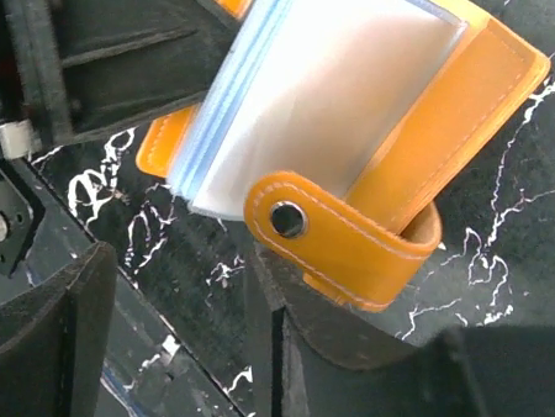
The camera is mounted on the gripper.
[request] Quick check: fingertips to the holder at (476, 93), along the approach axis, how far?
[reply] 1.4 in
[request] Quick check: fingertips to the cards at (322, 73), along the approach axis, how far?
[reply] 1.8 in
[request] Check whether the end effector's approach axis comes within 1.1 in of the cards at (322, 73).
[reply] no
